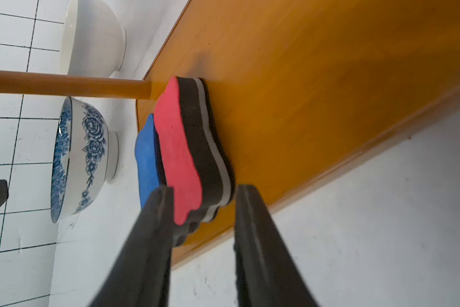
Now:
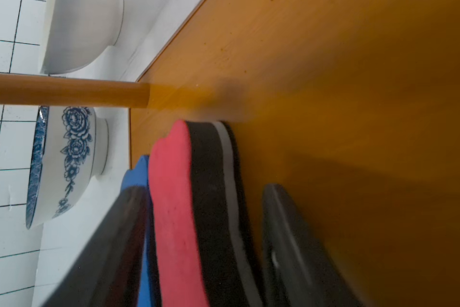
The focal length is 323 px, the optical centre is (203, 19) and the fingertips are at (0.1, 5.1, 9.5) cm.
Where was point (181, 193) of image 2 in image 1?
[174, 116]
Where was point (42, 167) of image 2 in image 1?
[68, 162]
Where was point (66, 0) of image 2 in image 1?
[82, 31]
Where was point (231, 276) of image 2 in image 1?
[204, 148]
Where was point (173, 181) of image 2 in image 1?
[169, 111]
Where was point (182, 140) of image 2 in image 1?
[174, 88]
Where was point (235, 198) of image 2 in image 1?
[206, 113]
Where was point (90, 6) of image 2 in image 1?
[101, 36]
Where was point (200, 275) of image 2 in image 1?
[190, 157]
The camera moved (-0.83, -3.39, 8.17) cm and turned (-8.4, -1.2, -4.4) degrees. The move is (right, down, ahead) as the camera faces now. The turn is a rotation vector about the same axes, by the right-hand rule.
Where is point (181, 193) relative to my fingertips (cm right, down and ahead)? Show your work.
Same point in image 1: (174, 116)
Lens distortion: small
With the camera's turn undone = (174, 116) rotated by (8.4, 1.2, 4.4) degrees = (176, 64)
Disparity in y = 64 - 193 = -129 px
Pixels from centre = 64 - 19 = 45 px
Depth = (focal length * move down - pixels from centre * move ahead) / disparity = (323 * (-3.39) - 45 * 8.17) / (-129) = (-1094.97 - 367.65) / (-129) = -1462.62 / (-129) = 11.3 cm
Right of the camera ≈ -0.8 cm
Down from the camera ≈ 5.7 cm
Offset = (right, down, depth) - fingertips = (-0.8, 5.7, 11.3) - (0.1, 5.1, 9.5) = (-0.9, 0.6, 1.8) cm
Would closing now pinch that exact spot? maybe
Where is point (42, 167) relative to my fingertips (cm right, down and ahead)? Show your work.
Same point in image 1: (68, 162)
Lens distortion: small
With the camera's turn undone = (68, 162) rotated by (8.4, 1.2, 4.4) degrees = (74, 98)
Disparity in y = 98 - 167 = -69 px
Pixels from centre = 98 - 19 = 79 px
Depth = (focal length * move down - pixels from centre * move ahead) / disparity = (323 * (-3.39) - 79 * 8.17) / (-69) = (-1094.97 - 645.43) / (-69) = -1740.4 / (-69) = 25.2 cm
Right of the camera ≈ -12.6 cm
Down from the camera ≈ 10.8 cm
Offset = (right, down, depth) - fingertips = (-12.6, 10.8, 25.2) - (0.1, 5.1, 9.5) = (-12.7, 5.7, 15.7) cm
Would closing now pinch that exact spot? no
